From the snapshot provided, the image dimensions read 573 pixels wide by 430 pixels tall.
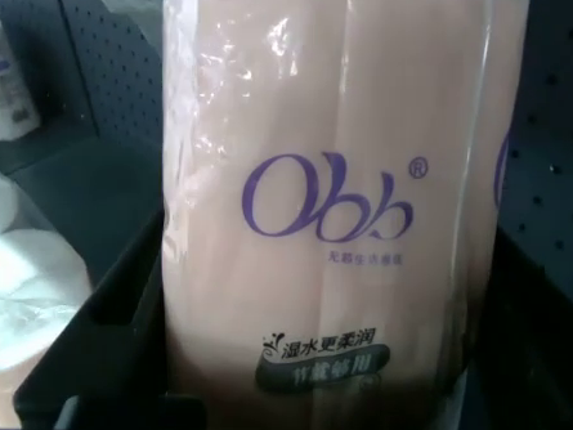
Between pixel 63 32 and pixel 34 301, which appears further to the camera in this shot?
pixel 63 32

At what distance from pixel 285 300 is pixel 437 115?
4.0 centimetres

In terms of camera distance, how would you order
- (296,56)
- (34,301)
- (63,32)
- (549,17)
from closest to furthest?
(296,56), (34,301), (549,17), (63,32)

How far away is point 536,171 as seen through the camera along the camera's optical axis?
27.9 cm

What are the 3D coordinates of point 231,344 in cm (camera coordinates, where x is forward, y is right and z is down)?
(7.5, -1.0, 2.3)

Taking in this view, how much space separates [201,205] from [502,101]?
55 mm

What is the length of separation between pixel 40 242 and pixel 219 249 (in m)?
0.186

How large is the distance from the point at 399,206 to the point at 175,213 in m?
0.039

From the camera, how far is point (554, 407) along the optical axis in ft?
0.220

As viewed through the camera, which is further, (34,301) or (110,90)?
(110,90)

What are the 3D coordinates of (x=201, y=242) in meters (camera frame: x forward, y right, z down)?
(0.072, -0.015, 0.005)

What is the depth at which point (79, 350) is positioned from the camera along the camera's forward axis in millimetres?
71

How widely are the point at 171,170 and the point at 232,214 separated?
16mm

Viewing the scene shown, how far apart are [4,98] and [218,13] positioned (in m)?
0.631

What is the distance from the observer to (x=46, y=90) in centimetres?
65.5

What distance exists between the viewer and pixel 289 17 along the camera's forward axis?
0.061 m

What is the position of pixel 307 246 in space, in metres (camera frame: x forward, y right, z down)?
(0.070, 0.004, 0.005)

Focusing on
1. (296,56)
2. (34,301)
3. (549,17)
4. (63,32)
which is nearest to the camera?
(296,56)

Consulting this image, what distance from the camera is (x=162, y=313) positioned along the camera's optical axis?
0.085m

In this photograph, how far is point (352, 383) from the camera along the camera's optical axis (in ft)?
0.252

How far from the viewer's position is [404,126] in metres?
0.067

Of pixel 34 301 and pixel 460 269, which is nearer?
pixel 460 269

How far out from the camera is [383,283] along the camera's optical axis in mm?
73
